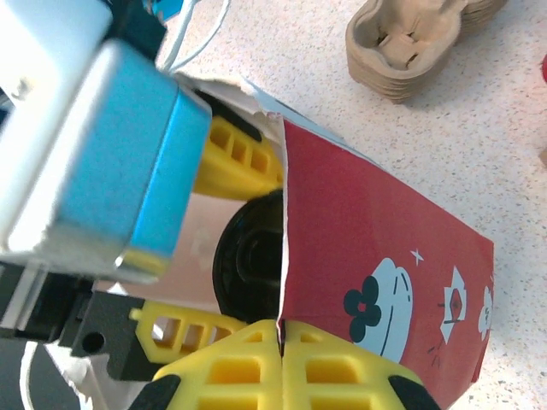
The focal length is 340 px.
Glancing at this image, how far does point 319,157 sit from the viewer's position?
0.107 meters

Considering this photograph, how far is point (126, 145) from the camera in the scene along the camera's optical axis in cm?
5.8

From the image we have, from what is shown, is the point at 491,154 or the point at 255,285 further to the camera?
the point at 491,154

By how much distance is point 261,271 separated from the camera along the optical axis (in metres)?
0.161

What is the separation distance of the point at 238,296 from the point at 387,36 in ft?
1.246

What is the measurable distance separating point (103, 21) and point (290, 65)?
18.95 inches

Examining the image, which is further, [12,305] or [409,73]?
[409,73]

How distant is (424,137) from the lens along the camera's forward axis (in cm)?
41.0

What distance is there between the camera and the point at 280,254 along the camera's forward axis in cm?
16.4

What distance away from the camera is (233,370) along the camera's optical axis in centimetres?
7.2

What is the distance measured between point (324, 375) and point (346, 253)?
45mm

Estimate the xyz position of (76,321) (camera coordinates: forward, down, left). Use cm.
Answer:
(11.7, 4.0, 7.0)

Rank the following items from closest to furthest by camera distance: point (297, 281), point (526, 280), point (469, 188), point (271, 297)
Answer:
point (297, 281) < point (271, 297) < point (526, 280) < point (469, 188)

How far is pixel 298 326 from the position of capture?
0.082 meters

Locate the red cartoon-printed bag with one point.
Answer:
[376,248]

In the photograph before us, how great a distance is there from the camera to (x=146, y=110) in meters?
0.061

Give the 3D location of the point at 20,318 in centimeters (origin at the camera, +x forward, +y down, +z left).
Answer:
(10.4, 3.4, 8.0)

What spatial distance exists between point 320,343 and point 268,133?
0.379 ft
